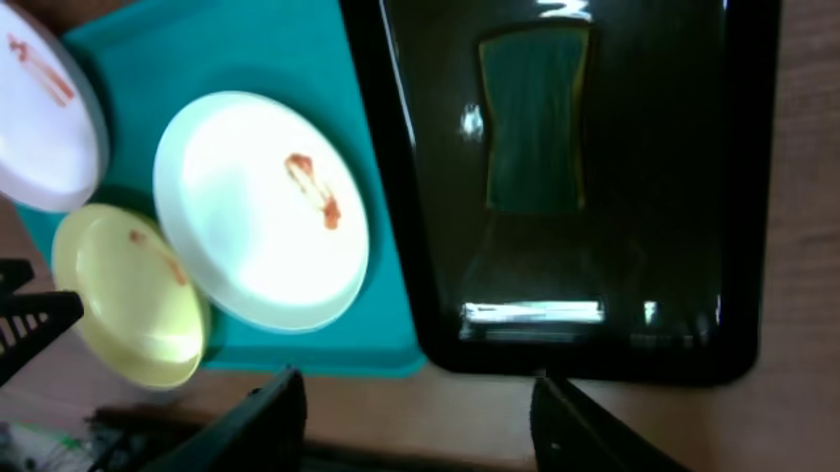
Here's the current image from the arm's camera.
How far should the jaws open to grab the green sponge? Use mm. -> 51 mm
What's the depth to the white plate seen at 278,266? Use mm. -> 351 mm
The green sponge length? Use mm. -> 104 mm
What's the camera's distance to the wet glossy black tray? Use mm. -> 265 mm
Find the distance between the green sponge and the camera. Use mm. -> 232 mm
